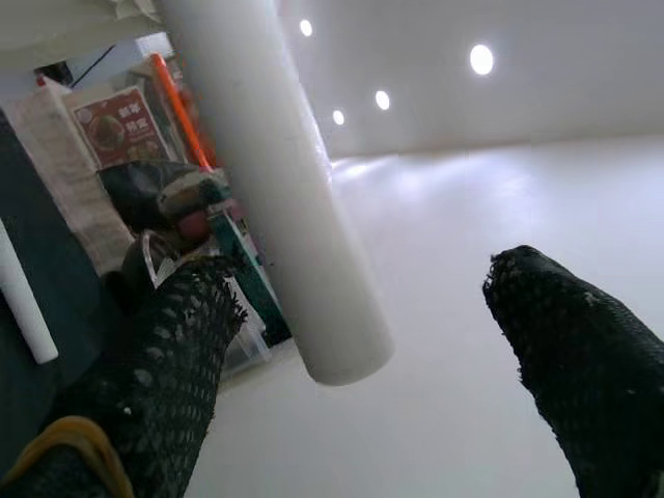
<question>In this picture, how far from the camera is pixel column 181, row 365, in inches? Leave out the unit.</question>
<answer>2.7</answer>
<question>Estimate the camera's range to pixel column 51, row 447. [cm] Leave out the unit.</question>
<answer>5.6</answer>
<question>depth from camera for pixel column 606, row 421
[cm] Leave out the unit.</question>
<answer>6.4</answer>
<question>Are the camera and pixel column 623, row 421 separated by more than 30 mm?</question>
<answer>yes</answer>
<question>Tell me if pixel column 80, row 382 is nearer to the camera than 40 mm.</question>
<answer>no</answer>
